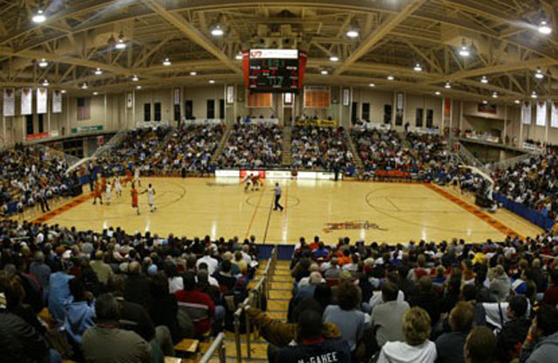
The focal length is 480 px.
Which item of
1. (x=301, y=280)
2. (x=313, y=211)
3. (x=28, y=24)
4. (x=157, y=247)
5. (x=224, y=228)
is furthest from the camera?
(x=313, y=211)

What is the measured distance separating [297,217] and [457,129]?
34.8 metres

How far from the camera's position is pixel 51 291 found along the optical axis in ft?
22.0

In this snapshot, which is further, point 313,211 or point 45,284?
point 313,211

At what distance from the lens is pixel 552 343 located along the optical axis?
11.4 feet

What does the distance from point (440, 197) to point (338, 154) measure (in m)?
12.2

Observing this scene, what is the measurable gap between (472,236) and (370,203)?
7.45 meters

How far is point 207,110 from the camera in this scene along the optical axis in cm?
5053

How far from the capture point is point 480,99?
48.8 m

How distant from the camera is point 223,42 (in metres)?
26.2

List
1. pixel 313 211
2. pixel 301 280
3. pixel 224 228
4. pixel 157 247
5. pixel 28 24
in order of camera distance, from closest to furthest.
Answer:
pixel 301 280
pixel 157 247
pixel 28 24
pixel 224 228
pixel 313 211

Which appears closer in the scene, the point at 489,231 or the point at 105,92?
the point at 489,231

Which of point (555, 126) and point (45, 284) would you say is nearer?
point (45, 284)

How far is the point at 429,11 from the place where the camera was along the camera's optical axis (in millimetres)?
21062

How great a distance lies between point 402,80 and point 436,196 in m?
15.7

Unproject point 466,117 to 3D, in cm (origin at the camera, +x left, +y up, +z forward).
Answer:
(-2116, 725, 5391)

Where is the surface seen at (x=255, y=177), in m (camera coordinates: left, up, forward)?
(1.60, 0.26, 31.75)

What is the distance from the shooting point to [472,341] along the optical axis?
3457 mm

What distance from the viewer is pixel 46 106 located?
42.1m

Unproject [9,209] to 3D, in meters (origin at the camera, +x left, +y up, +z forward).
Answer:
(13.36, -1.40, 23.59)

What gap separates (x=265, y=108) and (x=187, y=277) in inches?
1736

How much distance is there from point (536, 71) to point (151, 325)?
101 feet

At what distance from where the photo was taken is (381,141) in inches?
1788
